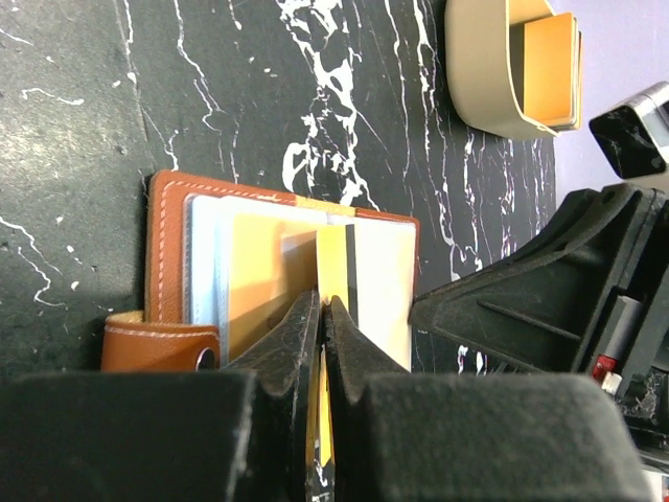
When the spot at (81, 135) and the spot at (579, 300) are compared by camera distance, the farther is the spot at (579, 300).
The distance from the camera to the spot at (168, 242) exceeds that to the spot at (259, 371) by 3.5 centimeters.
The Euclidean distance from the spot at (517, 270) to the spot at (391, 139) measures 9.4 centimeters.
